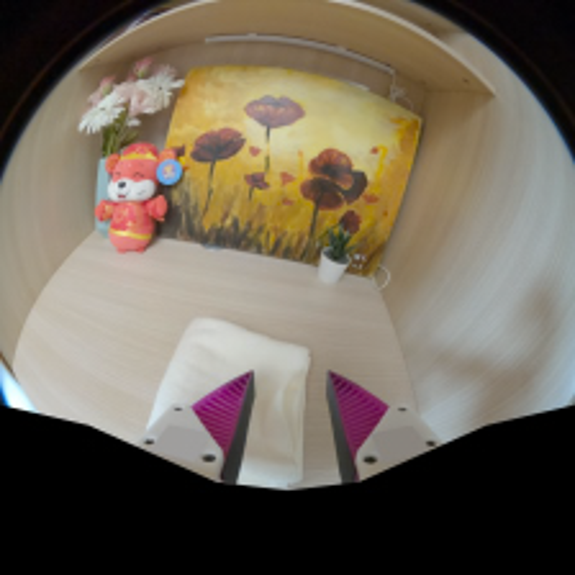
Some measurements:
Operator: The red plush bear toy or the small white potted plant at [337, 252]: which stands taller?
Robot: The one that's taller is the red plush bear toy.
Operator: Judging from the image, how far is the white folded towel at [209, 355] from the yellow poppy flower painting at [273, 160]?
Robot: The straight-line distance between the white folded towel at [209, 355] and the yellow poppy flower painting at [273, 160] is 34.0 centimetres.
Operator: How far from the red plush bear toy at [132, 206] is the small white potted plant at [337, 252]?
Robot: Between the small white potted plant at [337, 252] and the red plush bear toy at [132, 206], the distance is 41.2 centimetres.
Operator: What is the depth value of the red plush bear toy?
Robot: From the lens, the red plush bear toy is about 32.9 centimetres away.
